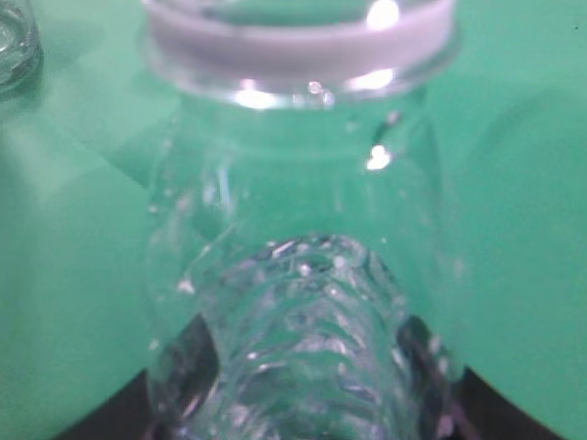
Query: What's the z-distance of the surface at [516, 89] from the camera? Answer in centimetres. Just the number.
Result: 31
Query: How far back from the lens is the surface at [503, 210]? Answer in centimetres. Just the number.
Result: 25
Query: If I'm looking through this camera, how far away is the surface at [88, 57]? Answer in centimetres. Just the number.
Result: 31
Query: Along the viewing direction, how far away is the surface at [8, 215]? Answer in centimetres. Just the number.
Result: 24
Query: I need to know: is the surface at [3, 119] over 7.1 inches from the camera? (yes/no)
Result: yes
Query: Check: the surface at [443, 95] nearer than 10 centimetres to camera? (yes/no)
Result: no
